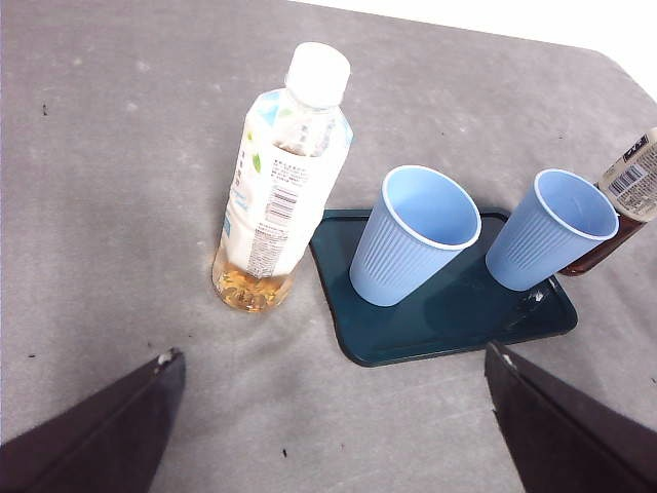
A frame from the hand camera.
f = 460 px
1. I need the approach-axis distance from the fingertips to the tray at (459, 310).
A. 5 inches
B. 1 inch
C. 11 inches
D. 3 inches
C. 11 inches
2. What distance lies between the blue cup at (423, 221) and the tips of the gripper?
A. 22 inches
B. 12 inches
B. 12 inches
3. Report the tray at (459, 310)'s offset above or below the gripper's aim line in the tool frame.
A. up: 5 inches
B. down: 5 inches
B. down: 5 inches
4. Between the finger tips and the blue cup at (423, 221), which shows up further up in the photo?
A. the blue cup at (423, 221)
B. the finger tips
A. the blue cup at (423, 221)
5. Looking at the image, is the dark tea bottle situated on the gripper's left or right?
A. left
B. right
B. right
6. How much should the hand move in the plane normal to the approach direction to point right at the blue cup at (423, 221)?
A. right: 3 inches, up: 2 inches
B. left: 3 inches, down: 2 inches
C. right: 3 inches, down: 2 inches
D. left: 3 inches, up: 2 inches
C. right: 3 inches, down: 2 inches
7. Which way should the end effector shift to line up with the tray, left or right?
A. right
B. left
A. right
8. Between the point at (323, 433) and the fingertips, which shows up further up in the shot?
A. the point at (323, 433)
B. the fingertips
B. the fingertips
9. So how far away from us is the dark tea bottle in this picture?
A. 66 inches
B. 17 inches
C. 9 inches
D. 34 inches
B. 17 inches
